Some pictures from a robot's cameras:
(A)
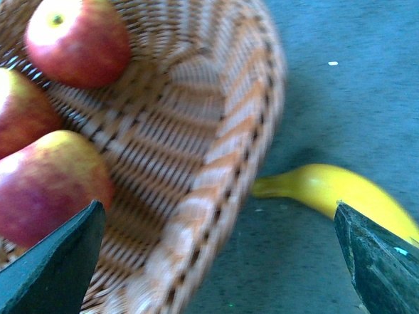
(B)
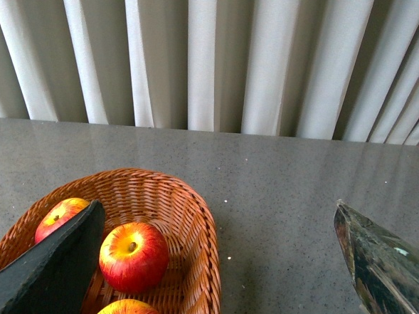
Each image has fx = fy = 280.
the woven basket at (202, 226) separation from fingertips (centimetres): 23.0
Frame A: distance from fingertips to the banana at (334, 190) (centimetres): 13.3
